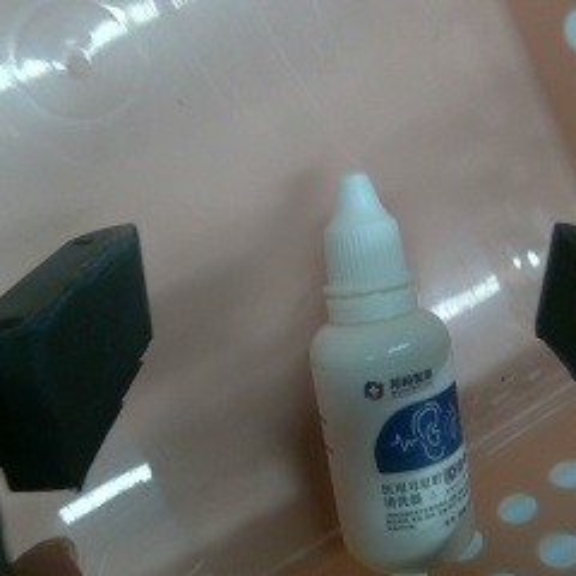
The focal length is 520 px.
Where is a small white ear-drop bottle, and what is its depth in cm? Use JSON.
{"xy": [392, 402], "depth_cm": 10.3}
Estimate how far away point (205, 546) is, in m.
0.131
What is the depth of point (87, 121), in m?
0.116
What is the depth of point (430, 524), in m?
0.108
